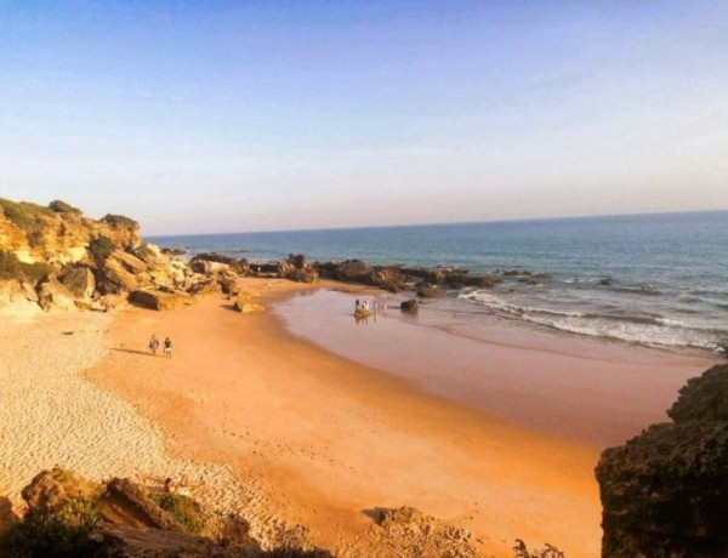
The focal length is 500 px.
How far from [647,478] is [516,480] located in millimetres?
10319

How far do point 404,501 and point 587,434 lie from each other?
8303 mm

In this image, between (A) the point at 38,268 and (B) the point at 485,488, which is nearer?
(B) the point at 485,488

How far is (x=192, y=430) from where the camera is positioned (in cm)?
1756

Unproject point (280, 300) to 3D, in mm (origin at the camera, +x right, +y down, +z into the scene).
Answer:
(-7979, 2038, 47781)

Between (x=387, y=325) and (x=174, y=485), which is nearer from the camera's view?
(x=174, y=485)

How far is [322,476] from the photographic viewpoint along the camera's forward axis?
47.5 feet

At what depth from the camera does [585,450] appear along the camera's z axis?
16.6 metres

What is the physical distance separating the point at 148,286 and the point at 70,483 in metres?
37.0

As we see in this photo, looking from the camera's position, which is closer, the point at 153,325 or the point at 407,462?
the point at 407,462

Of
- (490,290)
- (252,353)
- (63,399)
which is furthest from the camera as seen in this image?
(490,290)

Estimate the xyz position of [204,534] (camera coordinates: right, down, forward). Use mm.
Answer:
(-3156, 5051, 9844)

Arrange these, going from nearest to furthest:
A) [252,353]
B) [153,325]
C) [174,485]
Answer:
1. [174,485]
2. [252,353]
3. [153,325]

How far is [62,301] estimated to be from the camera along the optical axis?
35781 millimetres

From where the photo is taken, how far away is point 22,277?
114 ft

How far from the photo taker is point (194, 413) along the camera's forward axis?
62.5ft

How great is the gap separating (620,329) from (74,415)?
31.1m

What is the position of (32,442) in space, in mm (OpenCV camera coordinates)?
(-10501, 5164, 15750)

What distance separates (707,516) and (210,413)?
56.9 feet

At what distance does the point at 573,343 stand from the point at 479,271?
39912 millimetres

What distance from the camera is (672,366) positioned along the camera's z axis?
24750 millimetres

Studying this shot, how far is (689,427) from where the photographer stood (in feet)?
17.1

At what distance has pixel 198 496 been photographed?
511 inches
